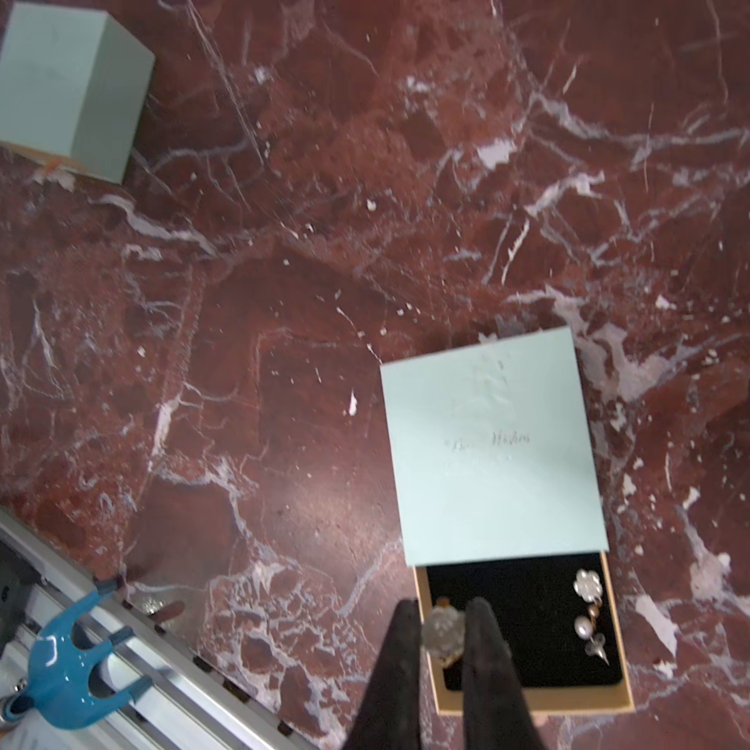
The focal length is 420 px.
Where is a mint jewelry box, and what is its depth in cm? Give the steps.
Location: (499, 501)
Endpoints: (404, 551), (602, 518)
Size in the image = sqrt((602 - 404)^2 + (551 - 518)^2) = 201 px
Actual size ≈ 9.2 cm
Distance from the camera = focal length * actual size / size in the image = 420 * 9.2 / 201 = 19.2 cm
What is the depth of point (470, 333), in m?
0.237
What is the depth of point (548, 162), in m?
0.232
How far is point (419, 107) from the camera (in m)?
0.253
